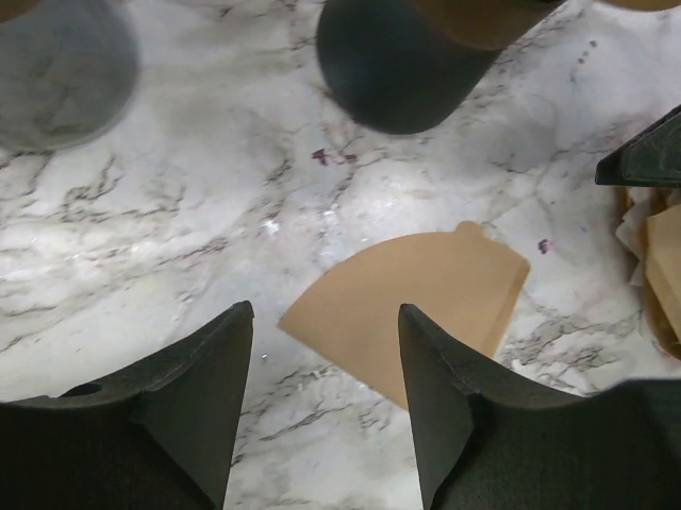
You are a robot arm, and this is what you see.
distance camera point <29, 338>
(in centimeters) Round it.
17 centimeters
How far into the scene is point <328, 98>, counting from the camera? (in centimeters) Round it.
22 centimeters
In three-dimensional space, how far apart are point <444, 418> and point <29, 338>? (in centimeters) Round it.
17 centimeters
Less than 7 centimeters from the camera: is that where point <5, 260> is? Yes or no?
No
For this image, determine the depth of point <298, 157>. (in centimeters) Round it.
22 centimeters
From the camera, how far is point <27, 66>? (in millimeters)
174 millimeters
